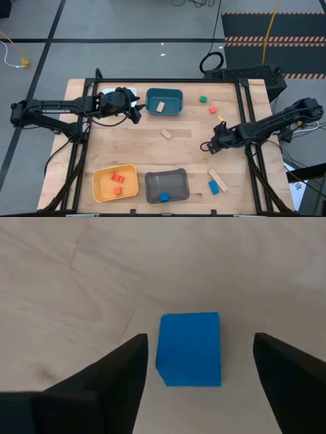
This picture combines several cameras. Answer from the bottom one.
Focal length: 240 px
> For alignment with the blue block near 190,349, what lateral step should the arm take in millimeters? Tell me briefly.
About 4 millimeters left.
